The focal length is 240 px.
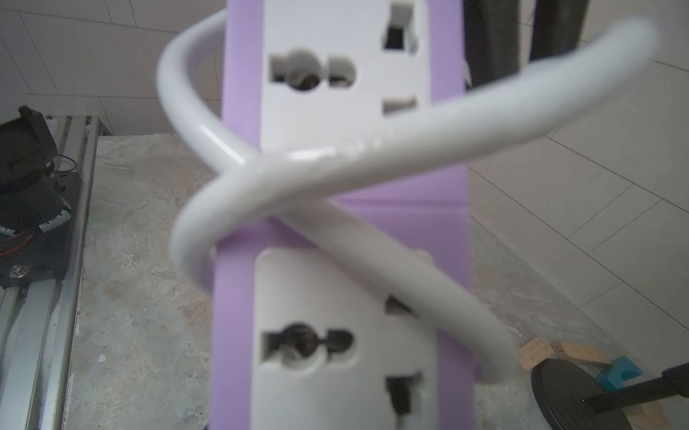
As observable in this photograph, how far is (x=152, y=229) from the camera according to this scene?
379 mm

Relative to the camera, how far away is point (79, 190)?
39.1 centimetres

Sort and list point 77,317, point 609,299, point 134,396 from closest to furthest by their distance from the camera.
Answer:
point 134,396
point 77,317
point 609,299

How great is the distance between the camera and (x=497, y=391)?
1.032 ft

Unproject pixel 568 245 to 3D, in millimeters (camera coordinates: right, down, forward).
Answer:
(445, 33, 458)

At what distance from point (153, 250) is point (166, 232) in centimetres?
3.5

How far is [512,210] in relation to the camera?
521 millimetres

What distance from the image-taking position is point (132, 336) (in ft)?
0.904

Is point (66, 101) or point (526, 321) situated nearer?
point (526, 321)

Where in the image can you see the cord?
(372,160)

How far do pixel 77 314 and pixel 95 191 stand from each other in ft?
0.736

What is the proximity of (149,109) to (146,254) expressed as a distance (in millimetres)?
404

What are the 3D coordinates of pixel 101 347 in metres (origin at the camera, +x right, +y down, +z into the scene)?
(-0.255, 0.123, 0.262)

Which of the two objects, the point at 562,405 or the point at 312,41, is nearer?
the point at 312,41

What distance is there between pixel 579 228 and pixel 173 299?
0.678 meters

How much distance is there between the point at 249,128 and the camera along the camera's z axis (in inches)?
2.10

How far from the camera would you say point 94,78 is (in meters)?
0.498

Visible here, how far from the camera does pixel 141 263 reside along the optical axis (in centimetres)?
33.6
